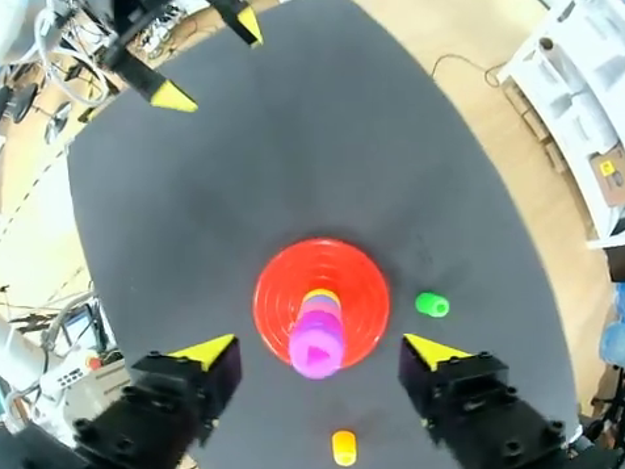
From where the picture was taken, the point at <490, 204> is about 14.0 inches away.
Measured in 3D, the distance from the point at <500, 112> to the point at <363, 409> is 59.2 inches.
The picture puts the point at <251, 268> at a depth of 14.2 inches.
